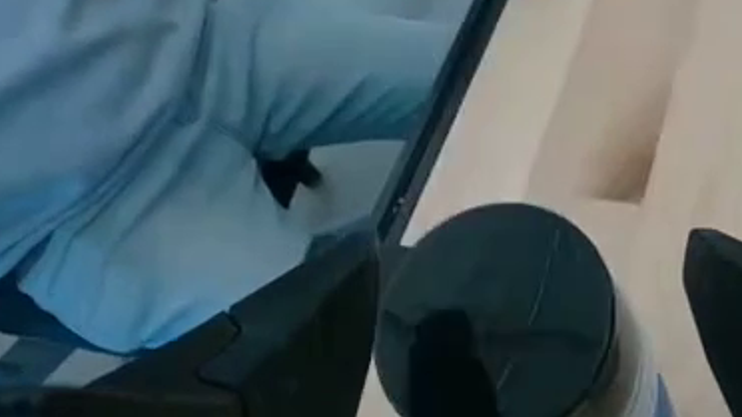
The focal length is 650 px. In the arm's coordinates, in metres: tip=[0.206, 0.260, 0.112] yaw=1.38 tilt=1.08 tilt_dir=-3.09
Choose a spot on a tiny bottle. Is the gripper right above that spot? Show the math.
Tiny bottle: at (501, 332)
Going straight down, the gripper lands at: (530, 254)
Error right in the image: about -0.004 m
Error up in the image: about -0.014 m
Image right, in the arm's axes = (cos(yaw), sin(yaw)) = (cos(1.38), sin(1.38)) = (0.190, 0.982)
Image up, in the arm's axes = (-sin(yaw), cos(yaw)) = (-0.982, 0.190)
Move = error right * image right + error up * image up = -0.004 * (0.190, 0.982) + (-0.014) * (-0.982, 0.190) = (0.013, -0.007) m
New position = tip + move = (0.206, 0.260) + (0.013, -0.007) = (0.219, 0.253) m
Length of the move = sqrt(0.013^2 + (-0.007)^2) = 0.015 m
Lined up (within 0.02 m)? 0.015 < 0.02, so yes
